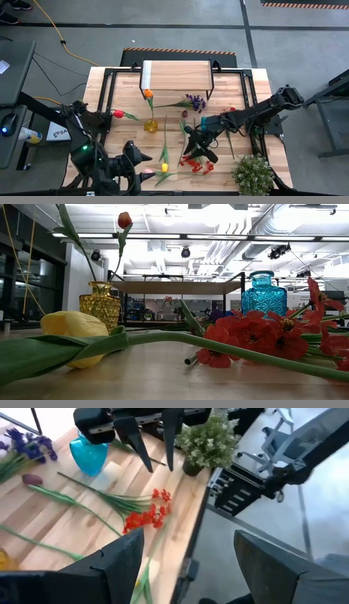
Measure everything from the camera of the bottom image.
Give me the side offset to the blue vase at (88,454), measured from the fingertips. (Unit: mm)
About 227 millimetres left, I think.
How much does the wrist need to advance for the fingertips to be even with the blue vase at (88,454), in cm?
The blue vase at (88,454): 36 centimetres.
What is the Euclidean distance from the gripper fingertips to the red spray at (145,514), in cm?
36 centimetres in a straight line.
